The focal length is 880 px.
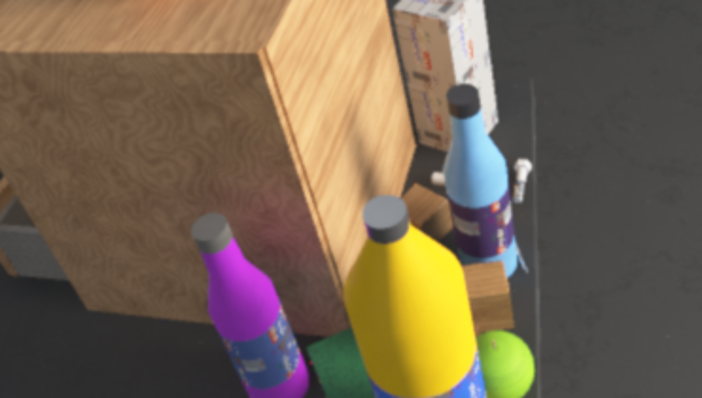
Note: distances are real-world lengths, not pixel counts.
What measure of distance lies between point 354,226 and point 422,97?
218mm

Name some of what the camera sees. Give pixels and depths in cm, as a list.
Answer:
- cube (428, 213): 94.7 cm
- sponge (345, 379): 85.3 cm

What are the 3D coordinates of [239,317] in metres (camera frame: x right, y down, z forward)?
(-0.095, 0.100, 0.773)

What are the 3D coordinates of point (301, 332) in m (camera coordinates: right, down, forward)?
(-0.050, 0.135, 0.929)

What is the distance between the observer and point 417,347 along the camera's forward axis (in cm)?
62.7

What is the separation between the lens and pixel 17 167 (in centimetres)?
84.9

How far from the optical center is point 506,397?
31.39 inches

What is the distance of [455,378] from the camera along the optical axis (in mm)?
668

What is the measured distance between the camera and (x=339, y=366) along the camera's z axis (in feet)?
2.835

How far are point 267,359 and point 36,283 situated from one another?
383mm

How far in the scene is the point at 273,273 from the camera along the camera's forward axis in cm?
86.5

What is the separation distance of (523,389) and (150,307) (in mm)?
410

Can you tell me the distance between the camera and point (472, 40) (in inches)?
38.31

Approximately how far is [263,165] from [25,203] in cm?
28.8

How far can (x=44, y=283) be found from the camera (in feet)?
3.467
